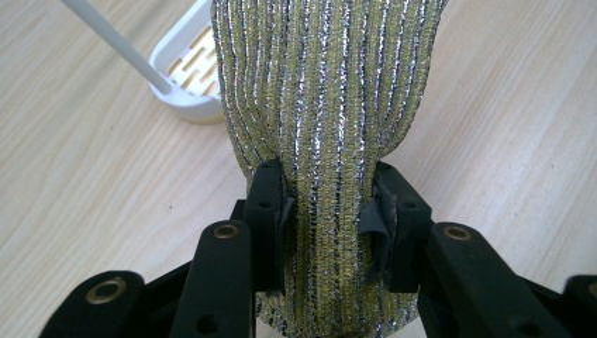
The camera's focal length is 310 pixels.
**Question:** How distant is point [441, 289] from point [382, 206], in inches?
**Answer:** 1.1 inches

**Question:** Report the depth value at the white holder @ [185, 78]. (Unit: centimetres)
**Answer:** 20.5 centimetres

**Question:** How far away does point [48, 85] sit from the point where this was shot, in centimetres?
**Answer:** 24.0 centimetres

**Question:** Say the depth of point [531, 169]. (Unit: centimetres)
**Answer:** 17.0 centimetres

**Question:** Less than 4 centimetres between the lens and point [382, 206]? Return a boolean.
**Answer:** false

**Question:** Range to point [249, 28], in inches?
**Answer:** 3.7 inches

